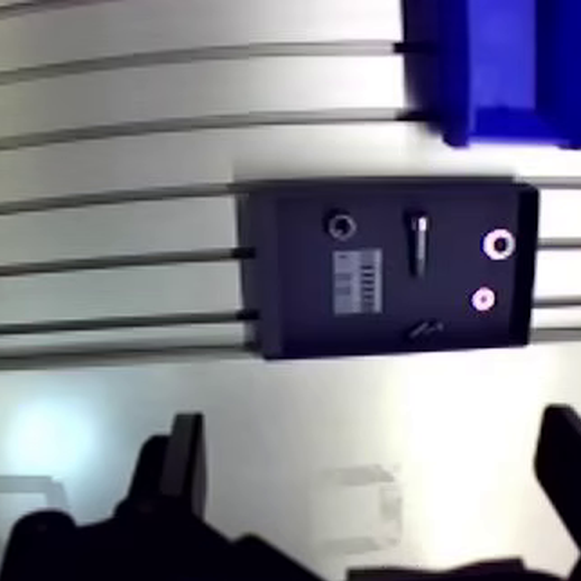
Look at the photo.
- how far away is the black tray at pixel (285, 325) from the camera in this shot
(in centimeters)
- 53.1 cm.
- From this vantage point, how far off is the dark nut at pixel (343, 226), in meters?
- 0.496 m.
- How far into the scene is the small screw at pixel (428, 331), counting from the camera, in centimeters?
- 53.0 cm.
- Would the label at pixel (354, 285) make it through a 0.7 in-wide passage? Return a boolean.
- False
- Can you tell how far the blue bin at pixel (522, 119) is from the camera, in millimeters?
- 456 mm.
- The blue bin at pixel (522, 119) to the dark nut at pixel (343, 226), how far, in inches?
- 6.1 in.
